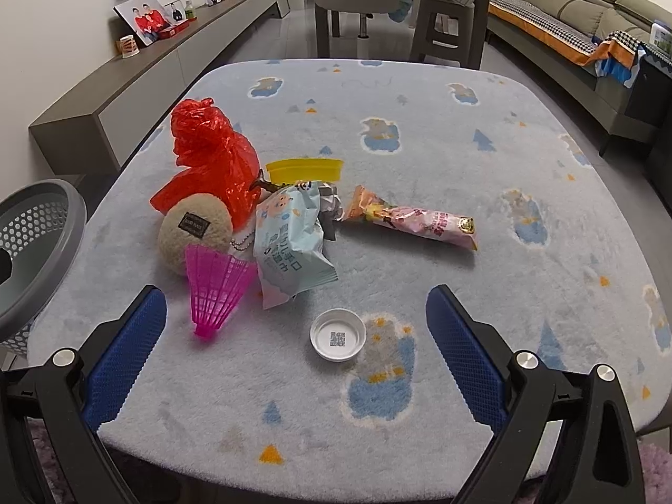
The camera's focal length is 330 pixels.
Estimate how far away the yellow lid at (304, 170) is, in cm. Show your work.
Actual span: about 7.2 cm
Edges: (267, 173), (341, 168)
Span in the image = sqrt((341 - 267)^2 + (173 - 168)^2) = 74 px
Depth = focal length * actual span / span in the image = 330 * 7.2 / 74 = 32.1 cm
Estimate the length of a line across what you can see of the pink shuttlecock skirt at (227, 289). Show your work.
Actual span: about 4.5 cm
Edges: (189, 293), (249, 287)
Span in the image = sqrt((249 - 189)^2 + (293 - 287)^2) = 60 px
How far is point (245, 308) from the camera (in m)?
0.252
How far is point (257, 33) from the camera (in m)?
2.494
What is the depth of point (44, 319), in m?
0.239
